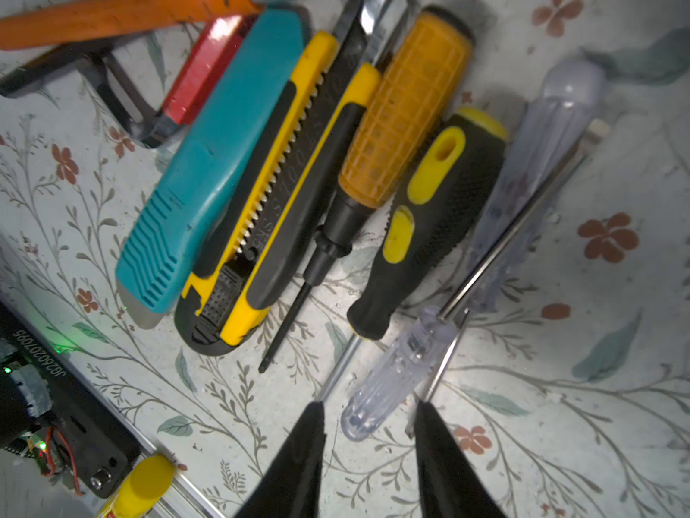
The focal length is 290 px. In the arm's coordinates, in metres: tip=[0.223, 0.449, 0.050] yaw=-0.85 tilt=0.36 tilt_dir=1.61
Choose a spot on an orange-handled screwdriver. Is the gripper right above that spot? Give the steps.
Orange-handled screwdriver: at (79, 20)
Going straight down, the gripper lands at: (384, 374)
Gap right in the picture ≈ -0.122 m
Gap up in the picture ≈ 0.127 m
Picture right, in the arm's axes = (cos(yaw), sin(yaw)) = (cos(-0.85), sin(-0.85)) = (0.660, -0.751)
Picture up, in the arm's axes = (-sin(yaw), cos(yaw)) = (0.751, 0.660)
Move = gap right · picture right + gap up · picture up = -0.122 · (0.660, -0.751) + 0.127 · (0.751, 0.660) = (0.015, 0.175) m
Target = tip + move = (0.223, 0.449) + (0.015, 0.175) = (0.238, 0.624) m
Length of the move = √(0.015² + 0.175²) = 0.176 m
Lined up (within 0.02 m)? 0.176 ≥ 0.02, so no
